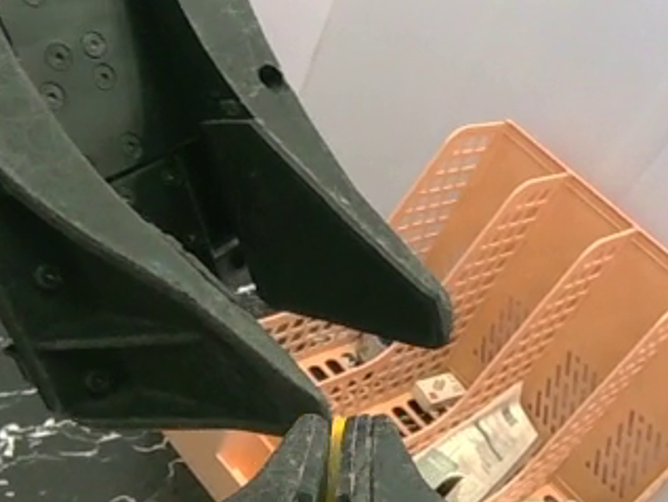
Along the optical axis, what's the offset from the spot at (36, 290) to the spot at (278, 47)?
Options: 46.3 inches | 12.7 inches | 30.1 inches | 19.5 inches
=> 30.1 inches
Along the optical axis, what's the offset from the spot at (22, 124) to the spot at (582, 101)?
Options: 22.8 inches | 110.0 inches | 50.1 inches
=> 22.8 inches
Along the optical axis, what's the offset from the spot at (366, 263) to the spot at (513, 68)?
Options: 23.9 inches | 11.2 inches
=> 23.9 inches
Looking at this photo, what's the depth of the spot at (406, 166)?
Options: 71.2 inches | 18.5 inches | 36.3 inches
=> 36.3 inches
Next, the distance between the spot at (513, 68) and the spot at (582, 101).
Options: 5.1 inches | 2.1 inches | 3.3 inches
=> 3.3 inches
